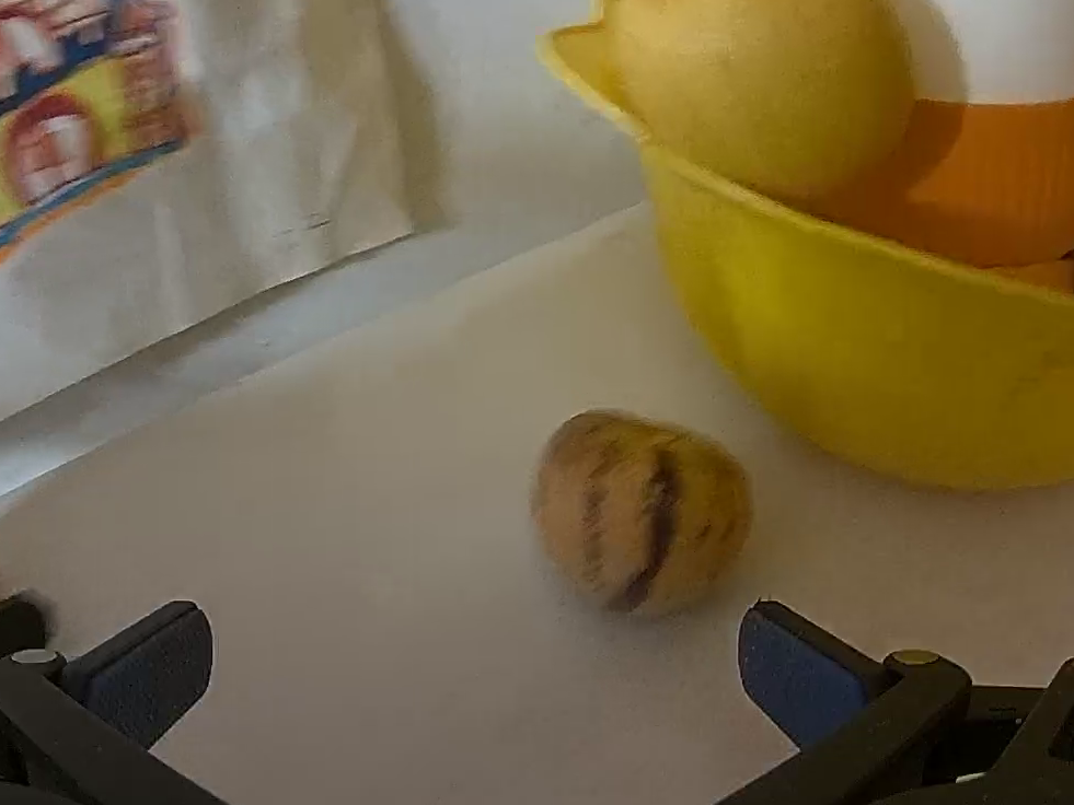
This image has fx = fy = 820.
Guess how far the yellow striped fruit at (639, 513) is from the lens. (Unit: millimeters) About 163 millimeters from the camera.
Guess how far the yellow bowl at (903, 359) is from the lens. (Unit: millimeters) About 146 millimeters from the camera.
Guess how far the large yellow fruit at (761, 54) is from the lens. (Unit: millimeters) About 115 millimeters from the camera.
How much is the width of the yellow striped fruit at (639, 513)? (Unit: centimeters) Just about 4.9 centimeters.
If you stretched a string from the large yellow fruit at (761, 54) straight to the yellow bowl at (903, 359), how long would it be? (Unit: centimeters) Roughly 6.8 centimeters in a straight line.
